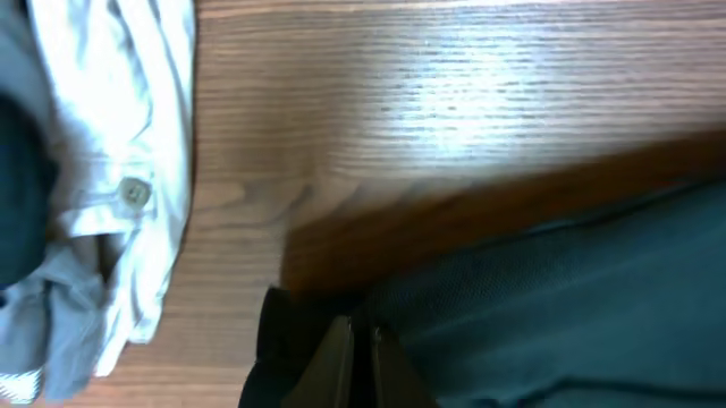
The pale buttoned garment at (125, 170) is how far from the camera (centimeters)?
It's about 18.2 centimeters away.
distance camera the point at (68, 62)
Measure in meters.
The point at (68, 62) sits about 0.150 meters away.
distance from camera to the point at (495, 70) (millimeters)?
194 millimeters from the camera.
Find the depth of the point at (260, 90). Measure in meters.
Maybe 0.201 meters.
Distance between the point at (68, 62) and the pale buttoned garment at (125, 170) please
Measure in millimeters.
My estimate is 53 millimeters.
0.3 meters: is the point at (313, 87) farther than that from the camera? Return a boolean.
False
